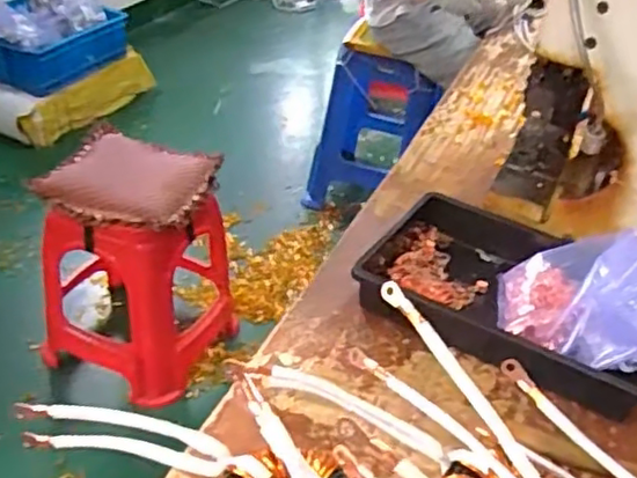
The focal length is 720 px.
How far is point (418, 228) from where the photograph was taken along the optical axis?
1014mm

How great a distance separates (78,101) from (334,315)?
5.872 feet

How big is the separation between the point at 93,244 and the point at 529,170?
86.3cm

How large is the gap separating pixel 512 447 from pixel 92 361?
3.833 feet

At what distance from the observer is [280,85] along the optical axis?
2.832m

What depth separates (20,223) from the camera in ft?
6.523

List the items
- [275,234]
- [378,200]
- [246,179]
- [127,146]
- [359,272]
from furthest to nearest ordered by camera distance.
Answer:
[246,179] → [275,234] → [127,146] → [378,200] → [359,272]

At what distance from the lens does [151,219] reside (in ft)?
4.555

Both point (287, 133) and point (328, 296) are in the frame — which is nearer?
point (328, 296)

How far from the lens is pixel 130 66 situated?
8.397 ft

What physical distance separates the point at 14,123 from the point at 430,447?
6.611 ft

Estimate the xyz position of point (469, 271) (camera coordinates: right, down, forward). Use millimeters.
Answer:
(215, 46, 1011)

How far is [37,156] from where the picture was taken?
227.8 cm

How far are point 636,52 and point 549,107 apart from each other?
19.2cm

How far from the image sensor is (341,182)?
2.218 meters

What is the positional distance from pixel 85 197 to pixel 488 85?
33.44 inches

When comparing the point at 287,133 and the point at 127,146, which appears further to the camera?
the point at 287,133

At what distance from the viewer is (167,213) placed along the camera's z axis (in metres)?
1.408

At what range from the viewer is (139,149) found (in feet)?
5.250

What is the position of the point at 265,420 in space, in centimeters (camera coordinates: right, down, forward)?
(-4.8, 16.6, 65.1)

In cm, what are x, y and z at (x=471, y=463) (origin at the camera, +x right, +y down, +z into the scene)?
(14.0, 20.5, 64.0)

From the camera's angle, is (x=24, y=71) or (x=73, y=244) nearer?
(x=73, y=244)

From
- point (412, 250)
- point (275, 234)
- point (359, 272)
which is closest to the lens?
point (359, 272)
